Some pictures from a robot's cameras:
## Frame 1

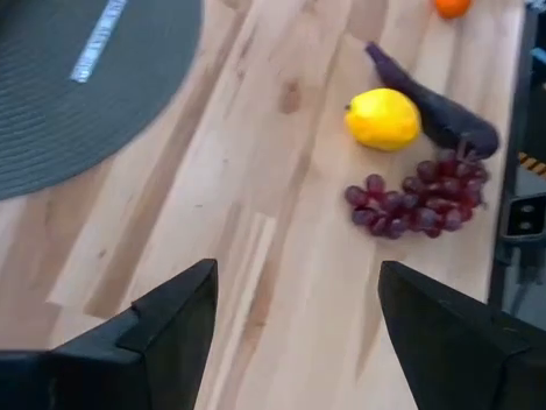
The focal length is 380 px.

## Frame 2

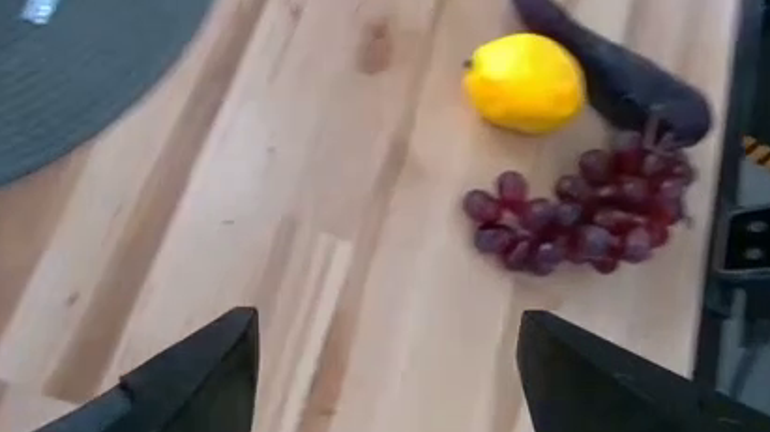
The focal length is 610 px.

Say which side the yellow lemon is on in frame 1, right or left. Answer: right
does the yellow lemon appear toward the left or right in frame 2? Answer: right
